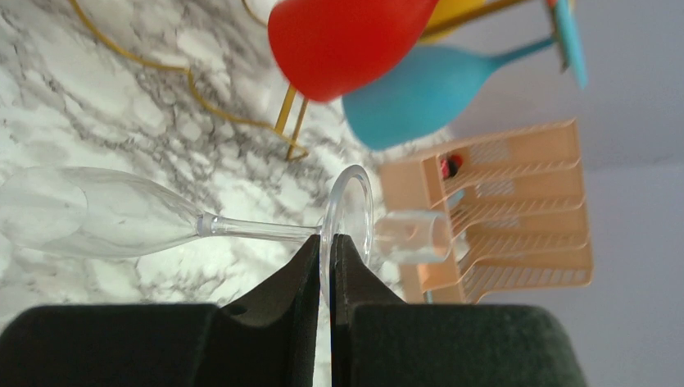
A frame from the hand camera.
- the spot at pixel (400, 52) depth estimate: 23.8 cm
- 3D distance between the spot at pixel (217, 164) and the spot at pixel (393, 11): 26.7 cm
- depth at the spot at pixel (393, 11): 21.6 cm
- range to the spot at pixel (217, 164): 40.4 cm
- nearer to lens (the spot at pixel (33, 97) / the spot at pixel (600, 181)): the spot at pixel (33, 97)
